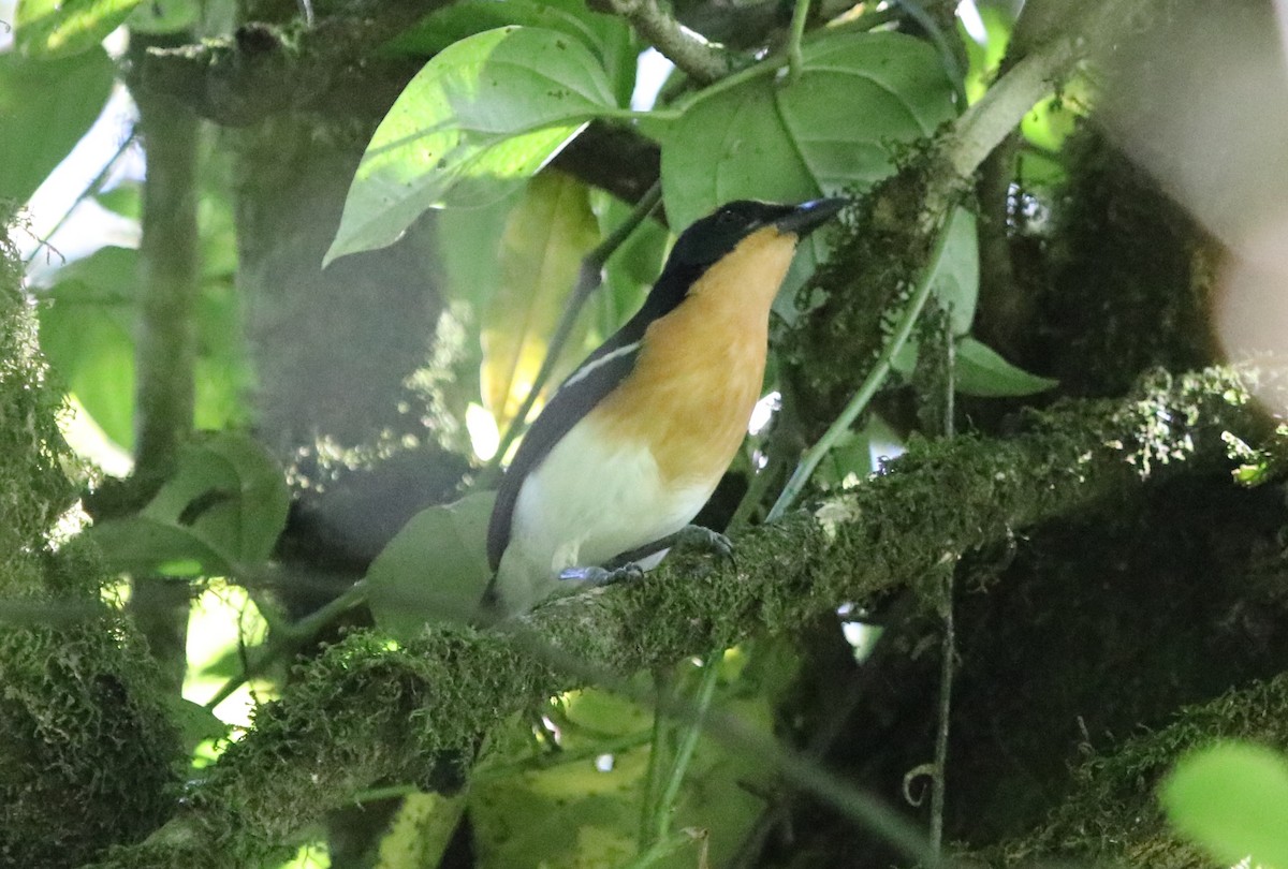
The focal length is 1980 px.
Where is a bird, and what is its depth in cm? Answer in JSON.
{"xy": [646, 411], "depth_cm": 52.0}
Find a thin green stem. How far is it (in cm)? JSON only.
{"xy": [865, 386], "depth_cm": 48.9}
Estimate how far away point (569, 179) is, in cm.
60.5
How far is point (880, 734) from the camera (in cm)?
53.5
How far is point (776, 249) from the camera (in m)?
0.521
